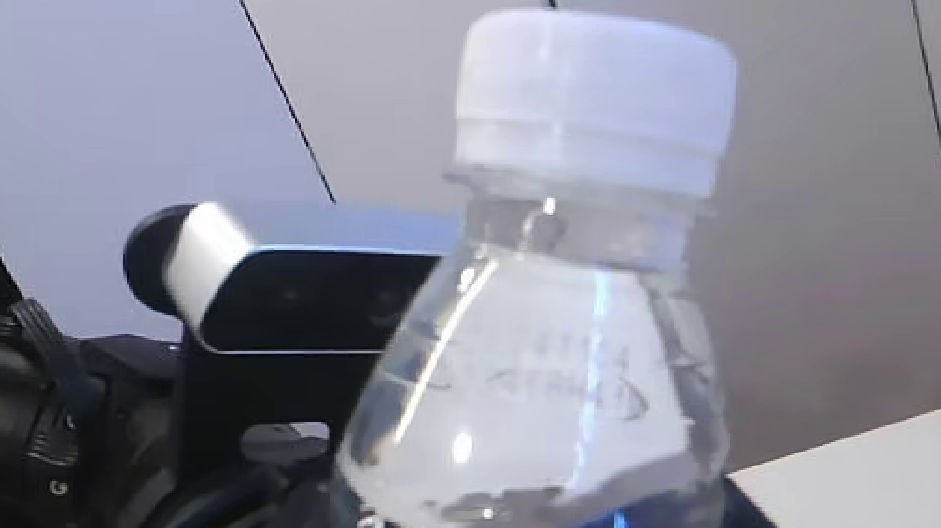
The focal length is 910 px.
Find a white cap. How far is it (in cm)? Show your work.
Location: (602, 99)
Opposite edges: (459, 80), (731, 116)
Span in the image = √((731 − 459)² + (116 − 80)²) = 274 px
True span ≈ 3.0 cm
Depth = focal length × true span ÷ span in the image = 910 × 3.0 ÷ 274 = 10.0 cm
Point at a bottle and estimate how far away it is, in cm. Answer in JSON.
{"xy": [527, 502], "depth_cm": 8.8}
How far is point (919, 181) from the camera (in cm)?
124.2
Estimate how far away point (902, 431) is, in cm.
71.2
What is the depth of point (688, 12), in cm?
113.8
